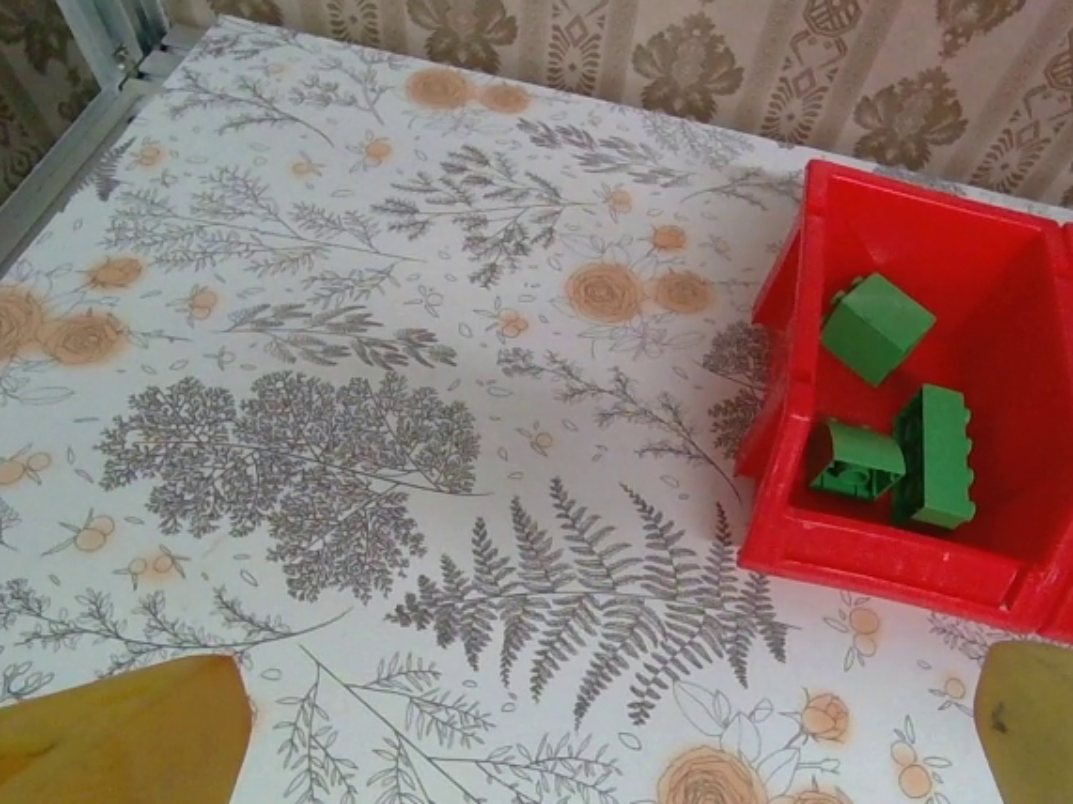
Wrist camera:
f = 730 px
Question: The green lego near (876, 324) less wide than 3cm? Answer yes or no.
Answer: No.

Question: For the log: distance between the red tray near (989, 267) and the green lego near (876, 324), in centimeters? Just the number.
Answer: 6.1

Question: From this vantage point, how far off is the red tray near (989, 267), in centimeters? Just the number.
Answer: 34.6

